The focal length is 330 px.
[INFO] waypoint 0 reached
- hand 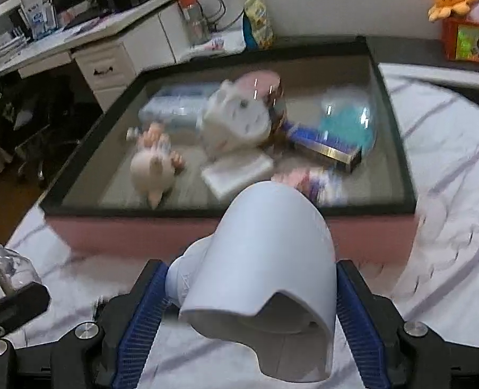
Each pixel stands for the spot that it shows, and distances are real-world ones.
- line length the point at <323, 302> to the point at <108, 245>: 20.2 cm.
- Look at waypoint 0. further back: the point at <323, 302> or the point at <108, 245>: The point at <108, 245>.
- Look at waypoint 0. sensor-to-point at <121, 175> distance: 33.0 cm.
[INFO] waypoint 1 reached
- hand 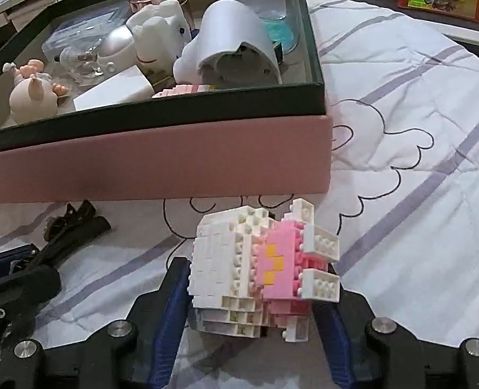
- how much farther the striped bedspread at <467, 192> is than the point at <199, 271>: 2.8 cm.
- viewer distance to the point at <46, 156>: 14.1 cm.
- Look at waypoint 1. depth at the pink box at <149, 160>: 13.9 cm.
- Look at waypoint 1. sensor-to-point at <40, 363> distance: 6.4 cm.
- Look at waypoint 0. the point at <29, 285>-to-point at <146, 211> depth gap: 5.9 cm.
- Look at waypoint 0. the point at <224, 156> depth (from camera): 26.6 cm.
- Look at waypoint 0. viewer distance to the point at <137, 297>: 8.9 cm.
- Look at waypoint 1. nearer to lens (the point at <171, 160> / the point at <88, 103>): The point at <171, 160>.
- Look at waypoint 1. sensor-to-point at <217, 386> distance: 10.5 cm.
